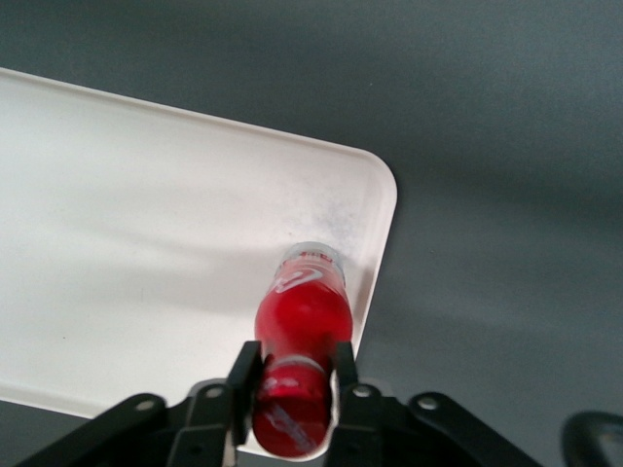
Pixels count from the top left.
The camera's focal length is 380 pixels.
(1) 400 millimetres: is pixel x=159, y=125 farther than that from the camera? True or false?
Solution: false
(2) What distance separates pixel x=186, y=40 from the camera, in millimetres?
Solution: 281
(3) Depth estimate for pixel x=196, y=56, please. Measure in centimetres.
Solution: 28.3
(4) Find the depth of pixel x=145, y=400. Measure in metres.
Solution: 0.106
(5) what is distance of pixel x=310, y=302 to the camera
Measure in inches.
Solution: 7.0
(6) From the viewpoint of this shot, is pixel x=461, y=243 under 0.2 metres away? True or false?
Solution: false
